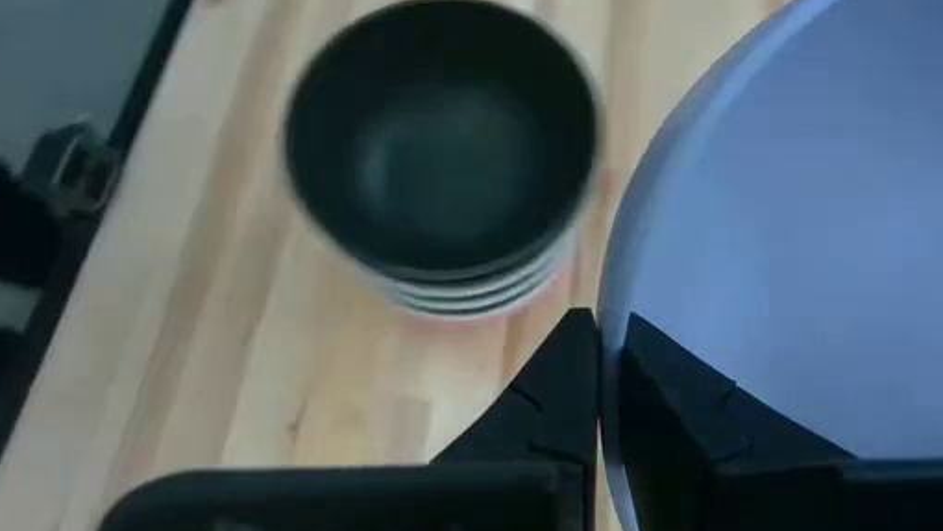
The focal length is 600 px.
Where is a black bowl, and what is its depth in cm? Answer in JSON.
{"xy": [440, 143], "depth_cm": 34.4}
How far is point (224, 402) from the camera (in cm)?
41.4
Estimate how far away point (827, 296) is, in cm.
12.6
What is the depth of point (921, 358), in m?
0.133
